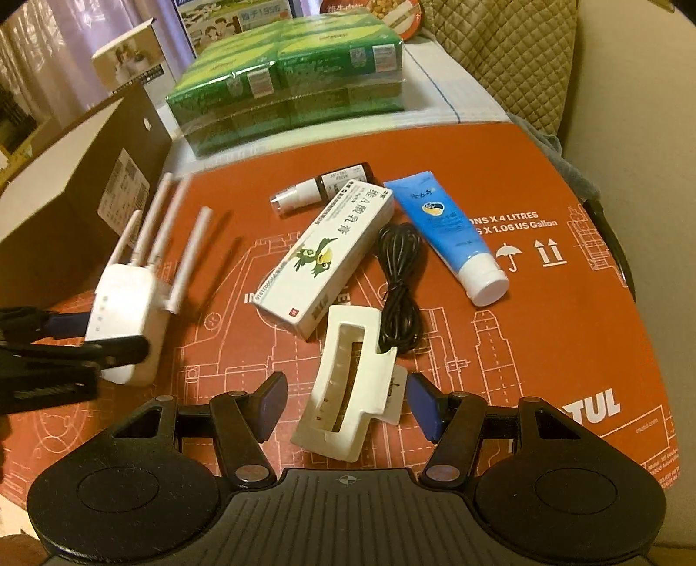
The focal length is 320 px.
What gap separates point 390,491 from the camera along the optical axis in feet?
0.172

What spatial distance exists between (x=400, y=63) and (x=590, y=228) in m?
0.252

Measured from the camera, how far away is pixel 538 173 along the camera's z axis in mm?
263

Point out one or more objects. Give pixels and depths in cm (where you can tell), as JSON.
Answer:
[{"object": "cream clip", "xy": [348, 392], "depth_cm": 17.6}, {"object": "black cable", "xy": [398, 283]}, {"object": "medicine box", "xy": [326, 257], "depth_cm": 21.3}]

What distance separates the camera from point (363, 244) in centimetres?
22.7

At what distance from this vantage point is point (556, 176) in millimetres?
259

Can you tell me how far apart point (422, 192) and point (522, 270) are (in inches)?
4.21

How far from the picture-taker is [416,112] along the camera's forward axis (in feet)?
1.083

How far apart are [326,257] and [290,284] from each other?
0.098 feet

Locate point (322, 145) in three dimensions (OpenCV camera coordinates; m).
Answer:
(-0.028, -0.168, 0.323)

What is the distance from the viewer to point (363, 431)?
165 mm

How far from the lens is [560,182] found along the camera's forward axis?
0.255 m

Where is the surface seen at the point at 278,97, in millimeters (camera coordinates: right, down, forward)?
(-76, -220, 298)

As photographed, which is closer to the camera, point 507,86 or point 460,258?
point 460,258

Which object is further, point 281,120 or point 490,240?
point 281,120

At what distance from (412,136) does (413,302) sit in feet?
0.682

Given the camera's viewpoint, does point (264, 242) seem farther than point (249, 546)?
Yes

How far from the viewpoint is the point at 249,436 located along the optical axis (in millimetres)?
70
